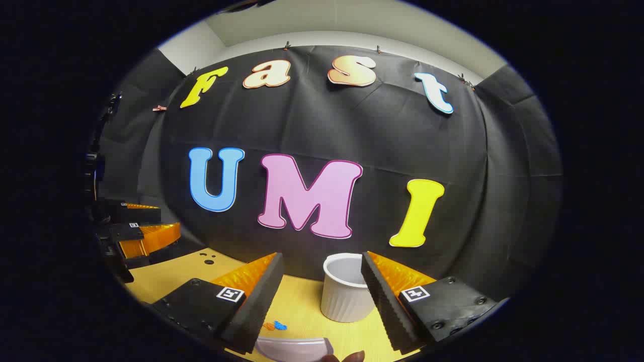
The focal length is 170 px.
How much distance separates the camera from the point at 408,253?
0.548 meters

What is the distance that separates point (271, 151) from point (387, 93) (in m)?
0.528

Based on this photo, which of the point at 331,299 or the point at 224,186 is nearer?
the point at 331,299

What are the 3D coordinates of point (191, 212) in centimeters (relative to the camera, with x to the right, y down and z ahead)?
(-74.1, 17.9, 67.5)

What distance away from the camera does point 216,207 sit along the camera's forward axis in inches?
24.64

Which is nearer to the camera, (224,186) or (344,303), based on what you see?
(344,303)

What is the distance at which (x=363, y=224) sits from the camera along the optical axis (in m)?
0.558

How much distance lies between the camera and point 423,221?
52.3 centimetres

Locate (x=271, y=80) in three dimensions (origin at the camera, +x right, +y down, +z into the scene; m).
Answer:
(-0.226, -0.521, 0.539)

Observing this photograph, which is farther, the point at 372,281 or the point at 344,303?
the point at 344,303

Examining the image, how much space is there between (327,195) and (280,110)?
0.411 metres

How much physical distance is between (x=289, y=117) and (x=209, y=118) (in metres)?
0.449

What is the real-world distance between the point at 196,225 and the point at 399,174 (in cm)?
105.8

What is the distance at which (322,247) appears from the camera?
0.596 meters

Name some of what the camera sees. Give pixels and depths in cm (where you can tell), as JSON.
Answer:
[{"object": "pale dustpan", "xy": [295, 349]}, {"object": "bin", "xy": [344, 294], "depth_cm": 33.1}]

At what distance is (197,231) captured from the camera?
0.692 metres

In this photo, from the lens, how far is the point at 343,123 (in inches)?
21.01

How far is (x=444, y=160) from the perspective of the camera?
0.499 metres
